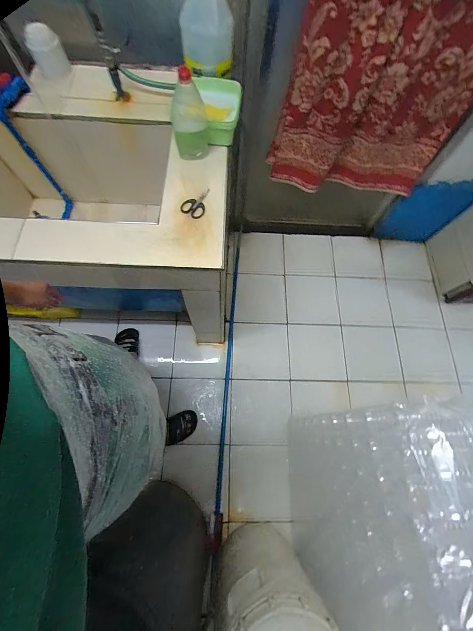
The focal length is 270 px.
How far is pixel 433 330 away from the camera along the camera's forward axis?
62.83 inches

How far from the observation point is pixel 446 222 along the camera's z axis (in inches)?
62.57

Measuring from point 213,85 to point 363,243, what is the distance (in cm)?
127.9

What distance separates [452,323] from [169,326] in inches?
67.37

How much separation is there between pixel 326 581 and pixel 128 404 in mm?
976

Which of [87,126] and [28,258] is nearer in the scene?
[28,258]

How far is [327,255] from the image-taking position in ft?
5.607

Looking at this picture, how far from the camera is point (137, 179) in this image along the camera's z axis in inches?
44.65

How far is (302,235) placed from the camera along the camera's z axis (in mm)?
1775

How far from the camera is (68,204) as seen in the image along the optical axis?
4.047ft

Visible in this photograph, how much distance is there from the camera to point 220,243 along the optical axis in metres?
0.721

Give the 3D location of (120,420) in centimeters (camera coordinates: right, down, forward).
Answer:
(-14.9, 13.5, 34.9)

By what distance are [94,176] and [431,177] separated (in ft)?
5.252

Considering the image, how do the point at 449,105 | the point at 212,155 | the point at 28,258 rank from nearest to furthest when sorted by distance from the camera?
the point at 28,258 → the point at 212,155 → the point at 449,105

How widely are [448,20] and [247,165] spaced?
0.788 metres

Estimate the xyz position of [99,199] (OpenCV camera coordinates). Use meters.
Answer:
(-0.623, -0.525, 1.229)

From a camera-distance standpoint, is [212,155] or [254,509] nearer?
[212,155]

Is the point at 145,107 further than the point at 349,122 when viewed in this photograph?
No

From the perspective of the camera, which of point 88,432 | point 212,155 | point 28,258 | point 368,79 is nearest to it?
point 88,432

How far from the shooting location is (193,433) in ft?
4.454

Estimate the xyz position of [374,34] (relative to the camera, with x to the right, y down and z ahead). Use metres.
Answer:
(0.427, -0.868, 0.836)

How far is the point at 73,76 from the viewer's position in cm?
92.6

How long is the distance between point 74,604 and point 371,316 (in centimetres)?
169.3
